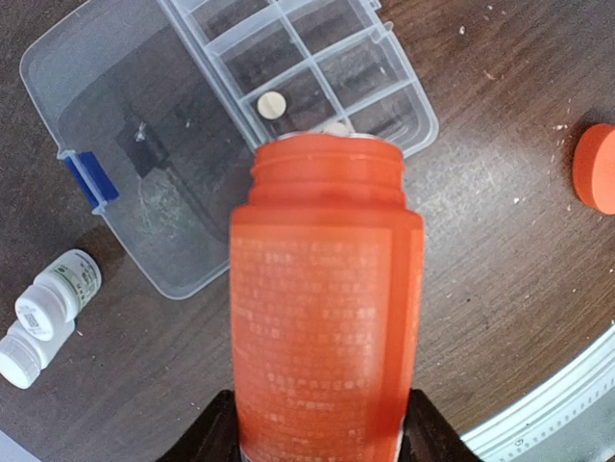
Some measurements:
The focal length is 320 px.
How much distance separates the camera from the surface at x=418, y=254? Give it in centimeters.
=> 7.3
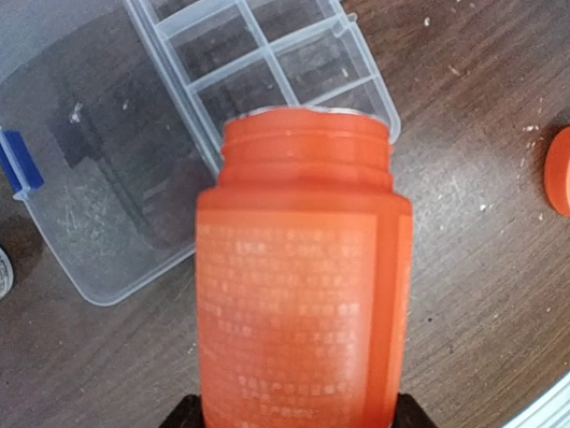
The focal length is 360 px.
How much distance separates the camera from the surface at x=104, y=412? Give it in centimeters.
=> 16.9
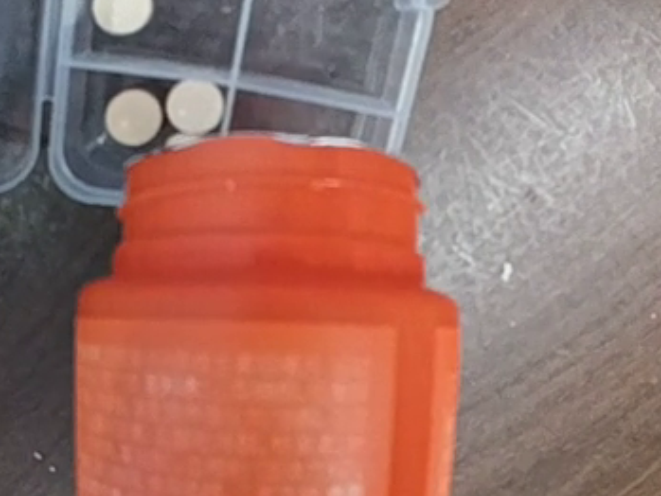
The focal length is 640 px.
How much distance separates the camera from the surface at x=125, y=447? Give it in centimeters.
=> 6.4
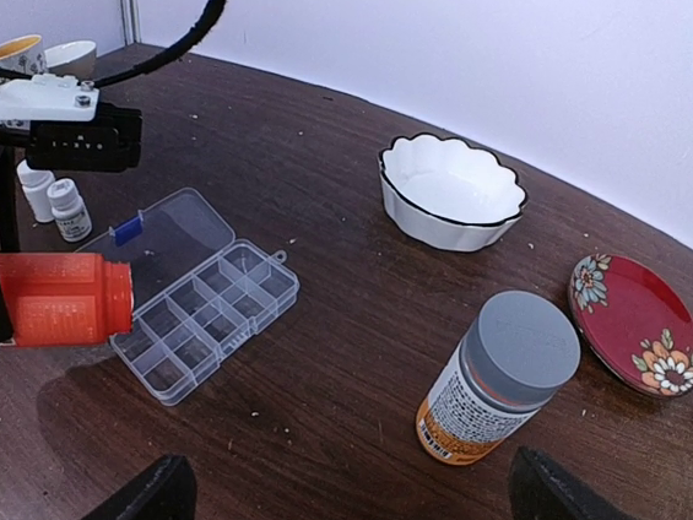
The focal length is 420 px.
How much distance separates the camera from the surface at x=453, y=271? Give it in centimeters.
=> 34.1
